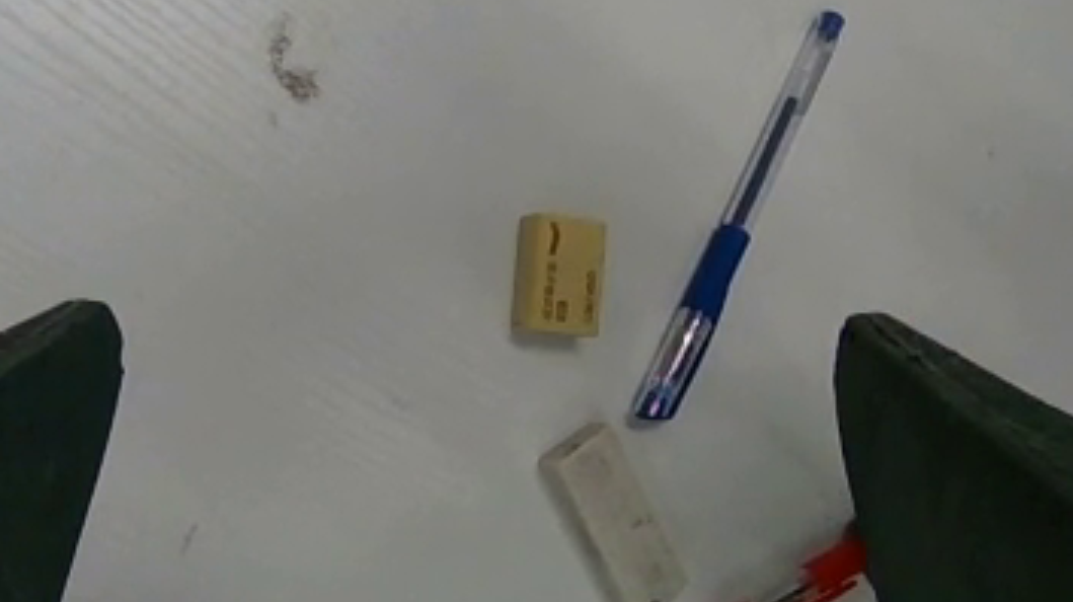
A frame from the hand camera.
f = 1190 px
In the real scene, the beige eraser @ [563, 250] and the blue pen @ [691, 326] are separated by 2.0 inches, point to point.
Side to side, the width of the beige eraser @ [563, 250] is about 1.0 inches.
